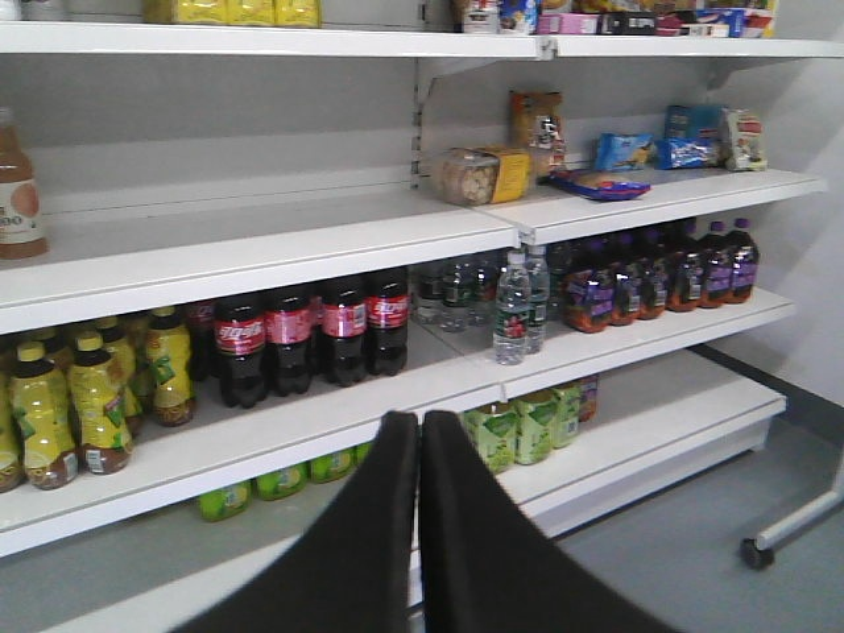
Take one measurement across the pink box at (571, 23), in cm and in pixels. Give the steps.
Physical size ≈ 9.8 cm
Edges: (538, 23), (596, 23)
Apparent size = 596 − 538 = 58 px
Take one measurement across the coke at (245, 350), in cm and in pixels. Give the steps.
Physical size ≈ 6.7 cm
Edges: (219, 353), (262, 349)
Apparent size = √((262 − 219)² + (353 − 349)²) = 43 px
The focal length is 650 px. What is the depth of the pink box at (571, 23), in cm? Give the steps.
Distance = focal length × physical size / apparent size = 650 × 9.8 / 58 = 109.8 cm
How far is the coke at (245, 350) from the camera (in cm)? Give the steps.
Distance = focal length × physical size / apparent size = 650 × 6.7 / 43 = 101.3 cm
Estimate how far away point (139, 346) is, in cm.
99.3
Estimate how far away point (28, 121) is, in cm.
98.2
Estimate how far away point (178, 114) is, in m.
1.08
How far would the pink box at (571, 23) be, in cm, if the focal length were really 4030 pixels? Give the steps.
Distance = focal length × physical size / apparent size = 4030 × 9.8 / 58 = 680.9 cm
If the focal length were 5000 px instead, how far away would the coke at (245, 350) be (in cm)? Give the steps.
Distance = focal length × physical size / apparent size = 5000 × 6.7 / 43 = 779.1 cm
